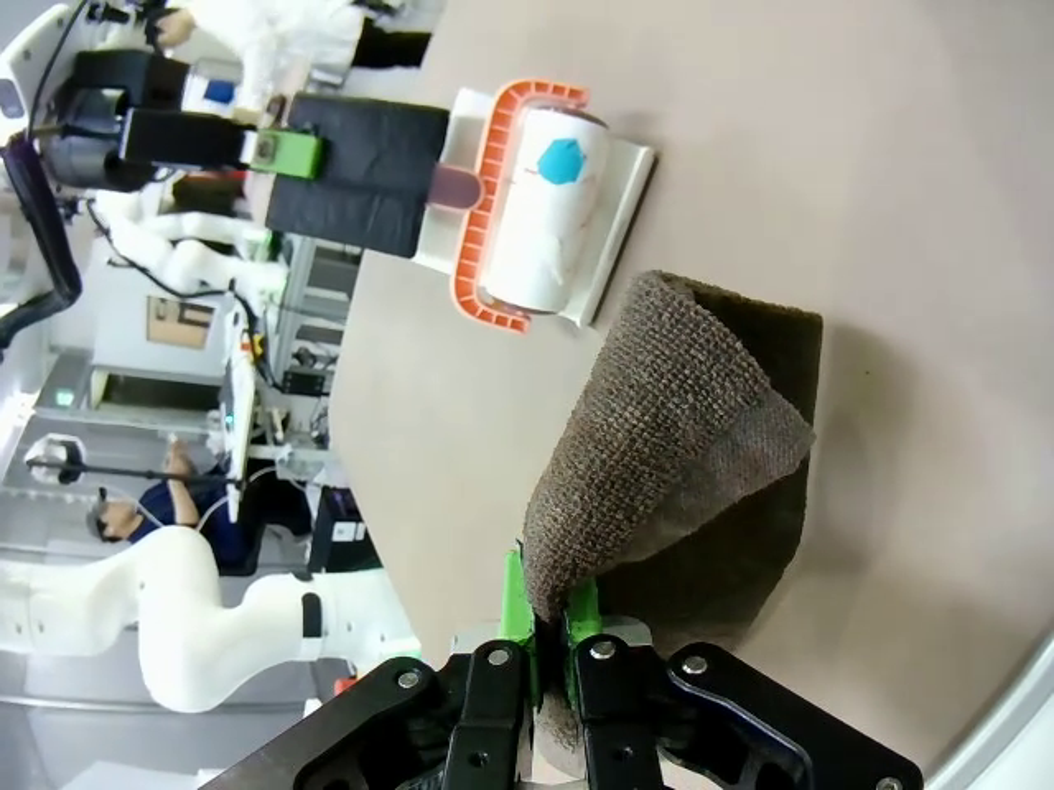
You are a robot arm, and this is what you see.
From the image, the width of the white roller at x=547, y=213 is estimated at 4.6 cm.
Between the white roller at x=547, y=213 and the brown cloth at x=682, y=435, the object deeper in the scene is the white roller.
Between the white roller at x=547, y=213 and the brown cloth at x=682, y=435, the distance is 20.7 cm.
